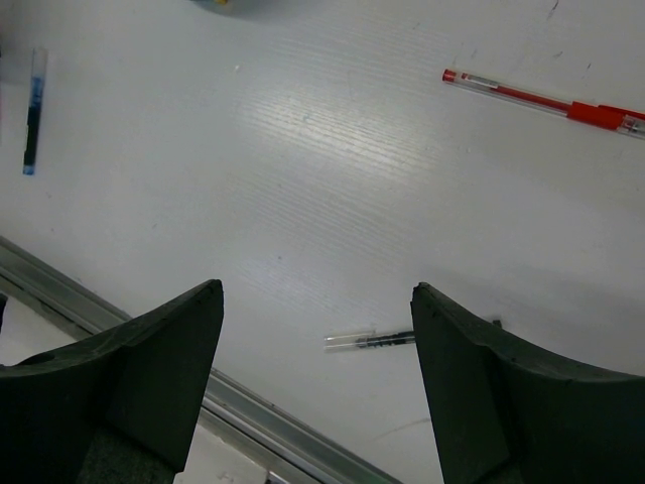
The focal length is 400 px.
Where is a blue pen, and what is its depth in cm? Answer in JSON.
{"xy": [38, 61], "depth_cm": 43.3}
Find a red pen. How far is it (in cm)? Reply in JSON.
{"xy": [610, 118], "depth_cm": 24.1}
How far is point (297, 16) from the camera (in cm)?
31.5
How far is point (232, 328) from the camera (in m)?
0.378
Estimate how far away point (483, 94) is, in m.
0.271
